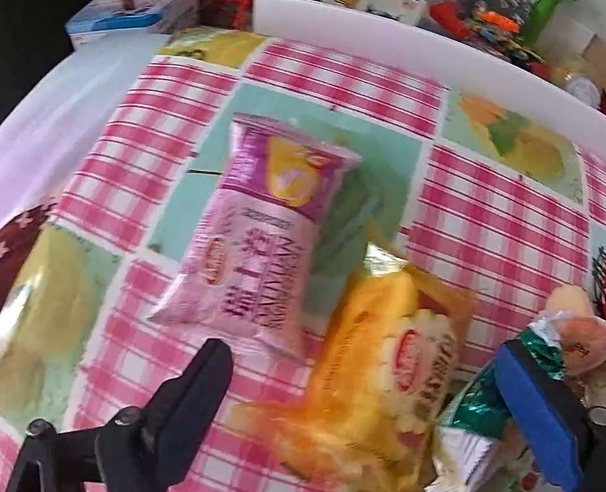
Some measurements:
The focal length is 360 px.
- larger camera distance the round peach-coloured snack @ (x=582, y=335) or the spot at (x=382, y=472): the round peach-coloured snack @ (x=582, y=335)
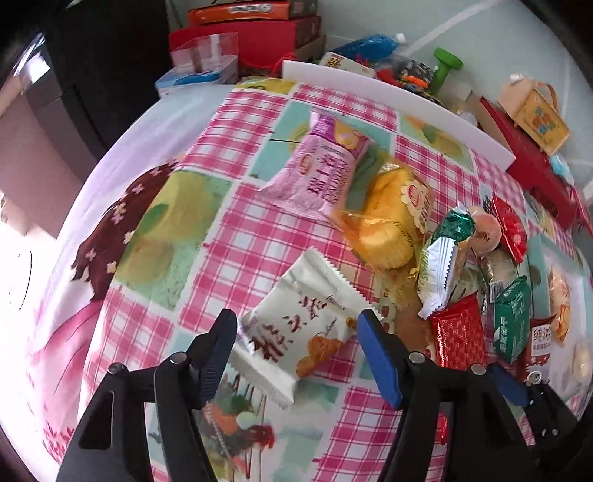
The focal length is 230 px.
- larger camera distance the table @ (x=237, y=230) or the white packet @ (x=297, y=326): the table
